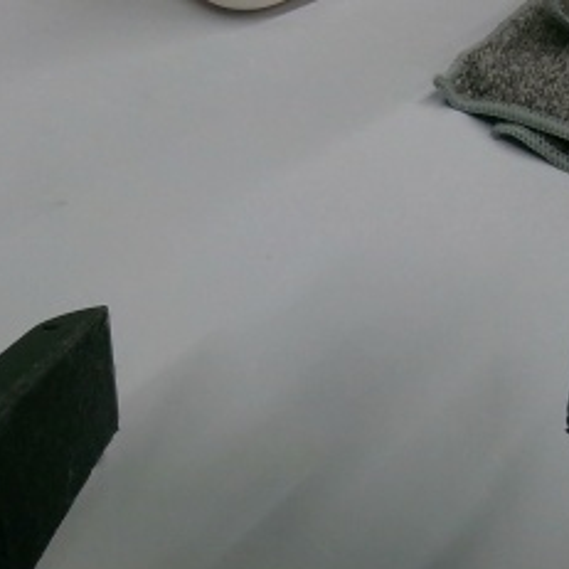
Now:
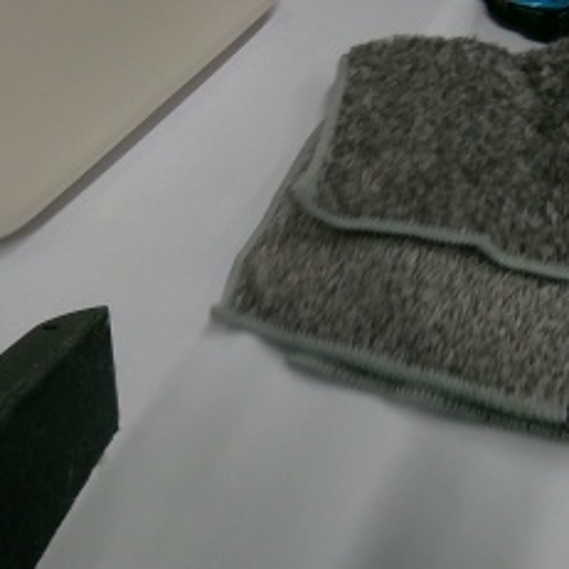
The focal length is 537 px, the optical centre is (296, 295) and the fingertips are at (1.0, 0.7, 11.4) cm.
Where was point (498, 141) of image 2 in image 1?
out of view
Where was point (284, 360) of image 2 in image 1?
[492, 130]
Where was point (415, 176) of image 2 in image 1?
out of view
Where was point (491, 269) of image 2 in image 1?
out of view
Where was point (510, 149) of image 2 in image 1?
out of view
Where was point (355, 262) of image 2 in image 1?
out of view
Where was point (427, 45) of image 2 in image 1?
out of view
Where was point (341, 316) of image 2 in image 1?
[558, 97]
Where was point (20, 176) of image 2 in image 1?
out of view
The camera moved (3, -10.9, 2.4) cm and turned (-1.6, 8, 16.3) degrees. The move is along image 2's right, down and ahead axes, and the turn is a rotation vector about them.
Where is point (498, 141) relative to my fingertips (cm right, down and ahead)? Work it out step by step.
Same point in image 1: out of view, so can't triangulate
Estimated depth ≈ 22.2 cm
Right of the camera = (x - centre x) · depth / focal length = (498 - 296) · 22.2 / 537 = 8.4 cm
Down from the camera = (y - centre y) · depth / focal length = (141 - 295) · 22.2 / 537 = -6.4 cm
From the fingertips = (right, down, depth) - fingertips = (8.4, -6.4, 22.2) - (1.0, 0.7, 11.4) = (7.4, -7.1, 10.8) cm
Would closing now pinch that exact spot? no
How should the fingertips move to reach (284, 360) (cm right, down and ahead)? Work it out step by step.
Same point in image 1: (492, 130)
Lens distortion: small
Corrected for the turn = (492, 130) rotated by (1.6, -8, -16.3) degrees = (359, 82)
Parallax in y = 82 - 360 = -278 px
Pixels from centre = 82 - 295 = -213 px
Depth = (focal length · move down - pixels from centre · move ahead) / parallax = (537 · (-10.9) - (-213) · 2.4) / (-278) = (-5853.3 - (-511.2)) / (-278) = -5342.1 / (-278) = 19.2 cm
Right of the camera = (x - centre x) · depth / focal length = (284 - 296) · 19.2 / 537 = -0.4 cm
Down from the camera = (y - centre y) · depth / focal length = (360 - 295) · 19.2 / 537 = 2.3 cm
From the fingertips = (right, down, depth) - fingertips = (-0.4, 2.3, 19.2) - (1.0, 0.7, 11.4) = (-1.4, 1.6, 7.8) cm
Would closing now pinch that exact spot? no
